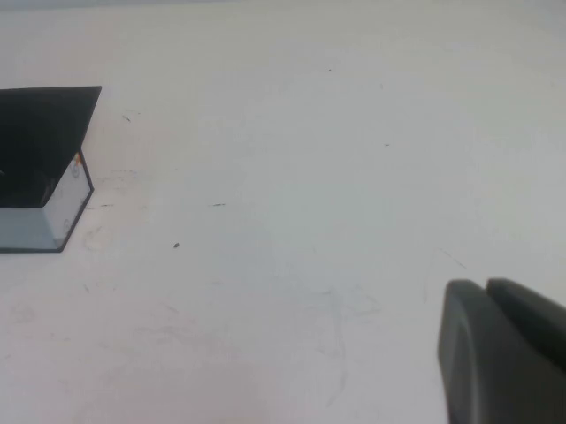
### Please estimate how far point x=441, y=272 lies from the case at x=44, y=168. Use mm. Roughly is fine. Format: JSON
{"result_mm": 258}

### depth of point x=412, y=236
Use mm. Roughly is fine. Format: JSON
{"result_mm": 342}

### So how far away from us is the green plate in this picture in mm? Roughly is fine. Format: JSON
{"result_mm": null}

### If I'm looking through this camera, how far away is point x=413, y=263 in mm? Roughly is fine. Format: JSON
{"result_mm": 323}

